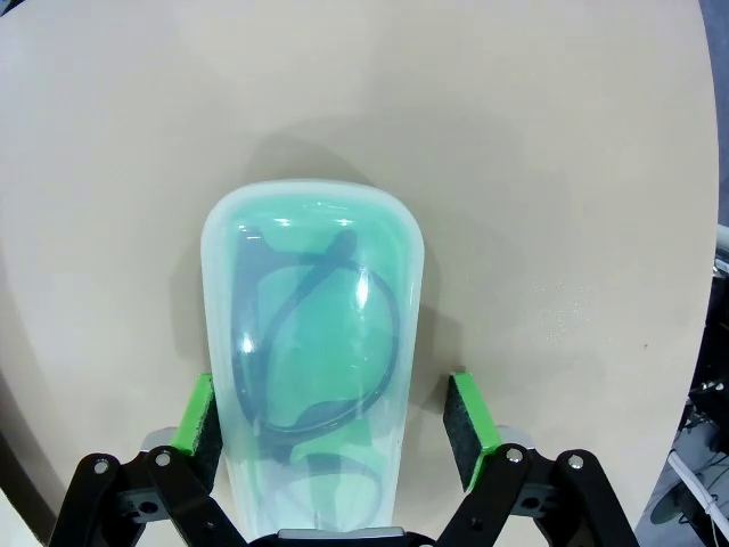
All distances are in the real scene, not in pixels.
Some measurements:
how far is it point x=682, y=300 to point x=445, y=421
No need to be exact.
12 centimetres
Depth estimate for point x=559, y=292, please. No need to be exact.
14 centimetres
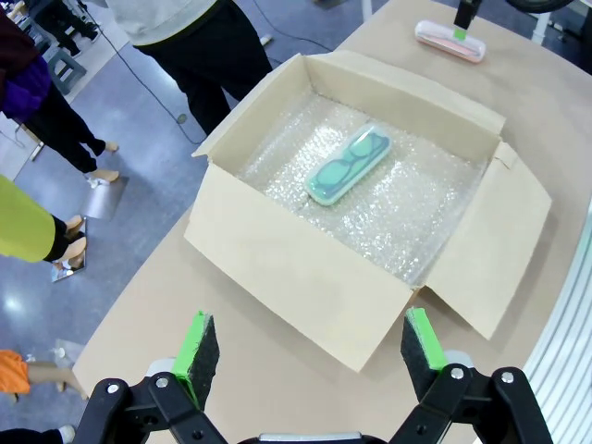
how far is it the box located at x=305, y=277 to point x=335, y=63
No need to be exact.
36 centimetres
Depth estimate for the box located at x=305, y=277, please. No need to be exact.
41 centimetres
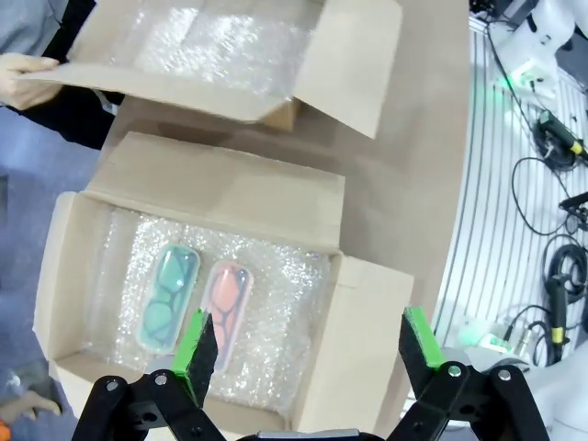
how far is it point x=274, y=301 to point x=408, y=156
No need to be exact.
31 centimetres
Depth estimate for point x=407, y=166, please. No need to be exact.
51 centimetres
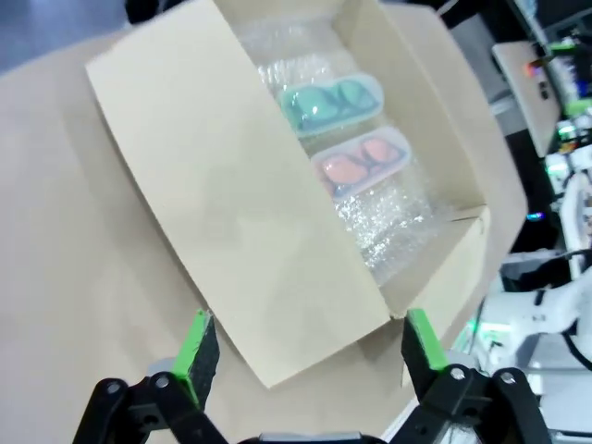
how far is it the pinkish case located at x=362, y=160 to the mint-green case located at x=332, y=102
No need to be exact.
8 centimetres
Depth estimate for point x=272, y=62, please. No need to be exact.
38 centimetres
